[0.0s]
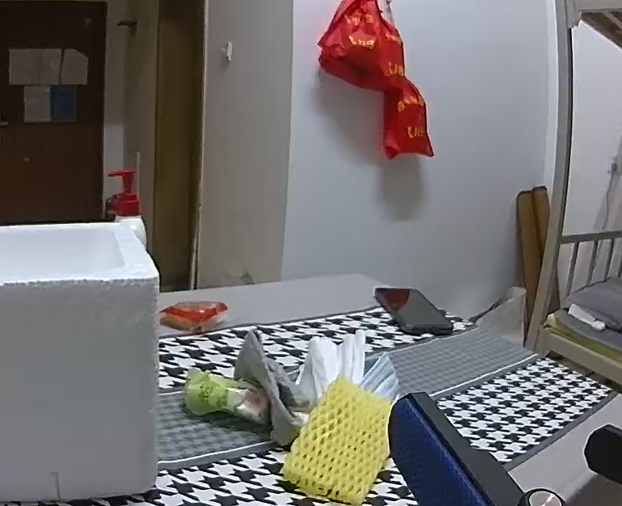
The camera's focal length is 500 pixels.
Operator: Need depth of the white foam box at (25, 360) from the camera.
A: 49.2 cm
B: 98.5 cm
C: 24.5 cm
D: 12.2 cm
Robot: C
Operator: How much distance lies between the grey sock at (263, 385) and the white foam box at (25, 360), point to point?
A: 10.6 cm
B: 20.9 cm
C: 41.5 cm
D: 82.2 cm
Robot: B
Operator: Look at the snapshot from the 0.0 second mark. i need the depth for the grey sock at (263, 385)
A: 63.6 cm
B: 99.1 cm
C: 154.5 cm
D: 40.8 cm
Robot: D
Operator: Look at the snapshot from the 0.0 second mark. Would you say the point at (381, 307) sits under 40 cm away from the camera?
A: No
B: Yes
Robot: A
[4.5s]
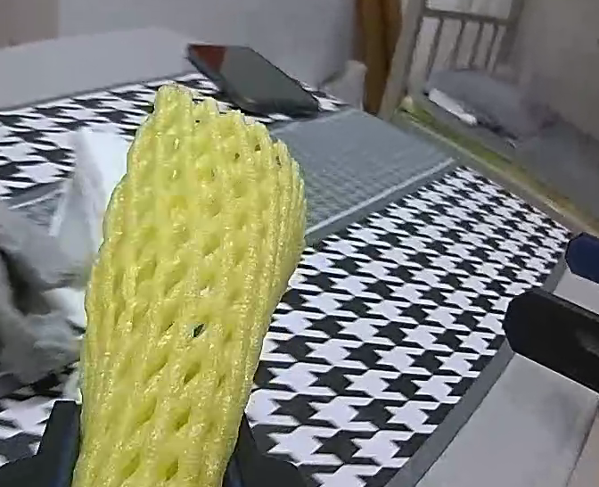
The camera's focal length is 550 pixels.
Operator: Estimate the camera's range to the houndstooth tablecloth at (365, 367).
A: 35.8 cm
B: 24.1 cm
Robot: B
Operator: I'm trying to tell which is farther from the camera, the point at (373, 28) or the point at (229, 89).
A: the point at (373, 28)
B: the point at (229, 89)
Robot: A
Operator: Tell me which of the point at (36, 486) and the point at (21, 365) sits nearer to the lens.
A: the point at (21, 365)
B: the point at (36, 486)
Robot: B
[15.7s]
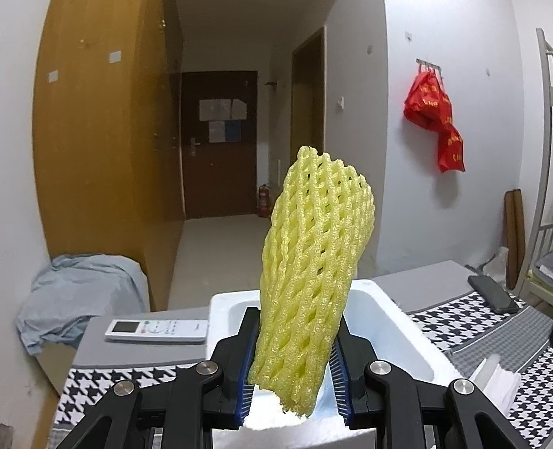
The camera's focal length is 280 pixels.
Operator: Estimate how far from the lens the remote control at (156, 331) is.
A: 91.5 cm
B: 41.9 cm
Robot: B
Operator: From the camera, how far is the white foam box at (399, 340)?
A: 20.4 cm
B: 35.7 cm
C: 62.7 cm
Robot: A
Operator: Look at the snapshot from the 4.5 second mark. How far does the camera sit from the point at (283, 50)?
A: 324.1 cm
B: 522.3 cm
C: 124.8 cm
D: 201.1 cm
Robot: D
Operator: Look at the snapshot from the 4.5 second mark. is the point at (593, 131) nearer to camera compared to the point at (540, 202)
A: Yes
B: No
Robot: B
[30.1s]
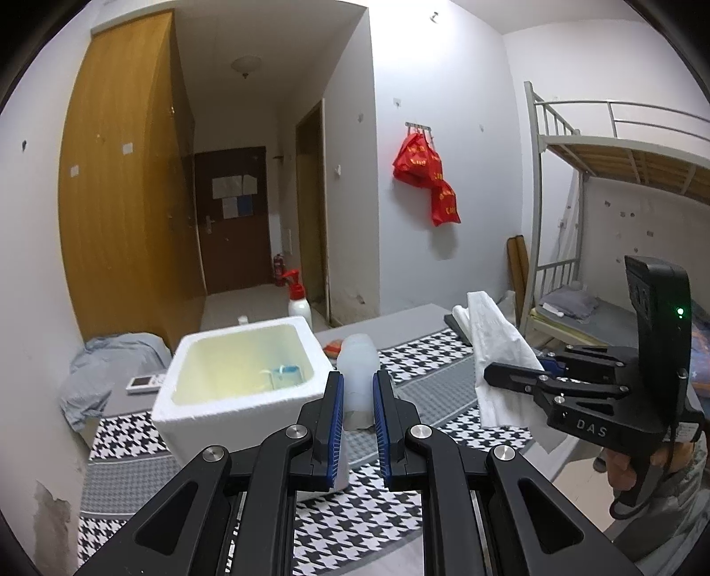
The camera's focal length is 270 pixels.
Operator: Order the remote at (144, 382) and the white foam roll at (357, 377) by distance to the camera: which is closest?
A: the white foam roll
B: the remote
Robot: A
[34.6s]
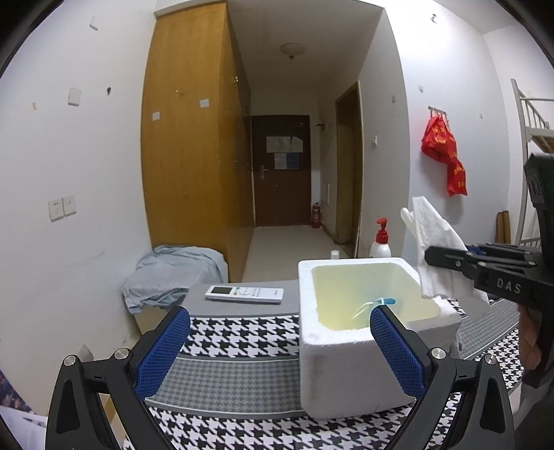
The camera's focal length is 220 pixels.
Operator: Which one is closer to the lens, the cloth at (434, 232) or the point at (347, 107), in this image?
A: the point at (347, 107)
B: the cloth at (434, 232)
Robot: B
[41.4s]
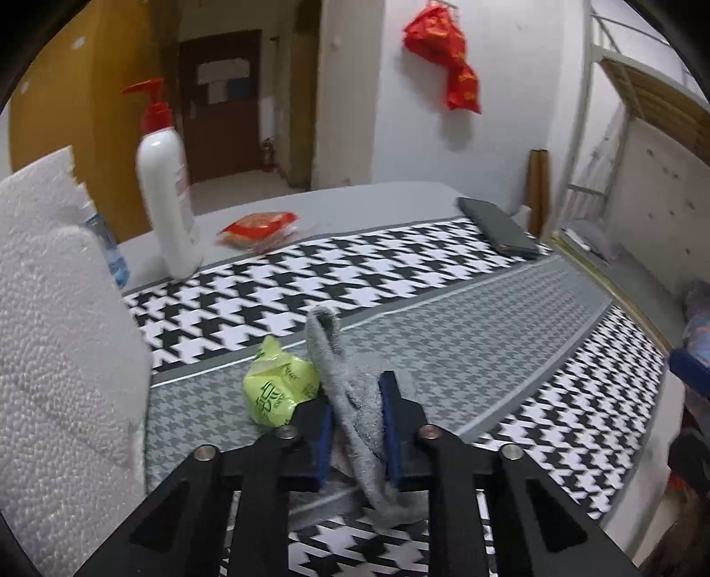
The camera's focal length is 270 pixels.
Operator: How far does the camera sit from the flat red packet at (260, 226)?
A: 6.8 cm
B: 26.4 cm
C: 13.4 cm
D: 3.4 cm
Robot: B
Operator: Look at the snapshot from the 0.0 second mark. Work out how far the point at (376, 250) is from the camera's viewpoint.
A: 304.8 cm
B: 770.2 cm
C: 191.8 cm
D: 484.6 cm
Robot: C
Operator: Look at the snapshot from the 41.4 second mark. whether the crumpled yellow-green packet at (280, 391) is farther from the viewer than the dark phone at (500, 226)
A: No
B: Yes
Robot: A
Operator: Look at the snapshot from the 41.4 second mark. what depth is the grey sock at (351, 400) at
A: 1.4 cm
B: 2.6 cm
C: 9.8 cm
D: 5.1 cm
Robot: C
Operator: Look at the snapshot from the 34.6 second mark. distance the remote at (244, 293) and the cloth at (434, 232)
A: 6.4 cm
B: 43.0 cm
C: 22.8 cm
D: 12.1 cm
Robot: B
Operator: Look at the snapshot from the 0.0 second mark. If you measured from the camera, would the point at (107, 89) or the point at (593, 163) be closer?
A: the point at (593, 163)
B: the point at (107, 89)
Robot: A
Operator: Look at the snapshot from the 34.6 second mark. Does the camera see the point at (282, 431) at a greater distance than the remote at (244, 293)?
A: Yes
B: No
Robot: B
